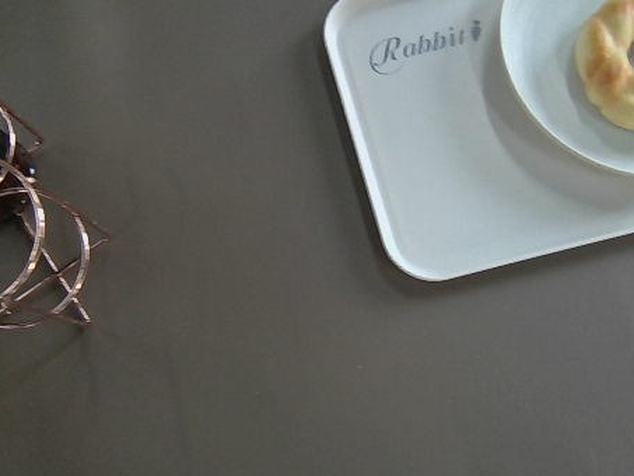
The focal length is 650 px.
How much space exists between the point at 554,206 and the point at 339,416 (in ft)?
0.67

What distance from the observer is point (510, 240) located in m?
0.44

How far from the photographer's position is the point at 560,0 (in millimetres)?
476

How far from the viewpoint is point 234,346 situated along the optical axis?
0.43 metres

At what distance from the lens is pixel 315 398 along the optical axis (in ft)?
1.37

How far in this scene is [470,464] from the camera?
403mm

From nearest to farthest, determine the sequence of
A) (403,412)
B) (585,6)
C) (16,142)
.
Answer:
1. (403,412)
2. (16,142)
3. (585,6)

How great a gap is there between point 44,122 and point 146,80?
0.258 ft

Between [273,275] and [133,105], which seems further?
[133,105]

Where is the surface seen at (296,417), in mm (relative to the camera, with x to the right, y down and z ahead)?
(-14, 116, 416)

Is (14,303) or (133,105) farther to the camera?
(133,105)

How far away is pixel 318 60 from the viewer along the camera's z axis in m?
0.48

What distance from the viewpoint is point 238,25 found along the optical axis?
491 mm

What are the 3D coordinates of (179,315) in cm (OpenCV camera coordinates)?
(-9.2, 5.2, 43.7)

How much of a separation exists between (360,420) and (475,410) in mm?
74

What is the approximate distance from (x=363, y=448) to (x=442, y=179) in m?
0.19

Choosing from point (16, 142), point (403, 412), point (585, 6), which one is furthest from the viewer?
point (585, 6)

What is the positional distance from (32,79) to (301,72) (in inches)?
7.72

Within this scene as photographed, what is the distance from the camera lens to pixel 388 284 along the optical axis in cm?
43.6

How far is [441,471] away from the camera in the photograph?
15.86 inches

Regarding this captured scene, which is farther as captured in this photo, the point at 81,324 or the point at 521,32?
the point at 521,32

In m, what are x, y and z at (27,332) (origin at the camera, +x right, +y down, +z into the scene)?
(-0.194, 0.063, 0.439)

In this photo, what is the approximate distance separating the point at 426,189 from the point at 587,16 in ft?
0.58
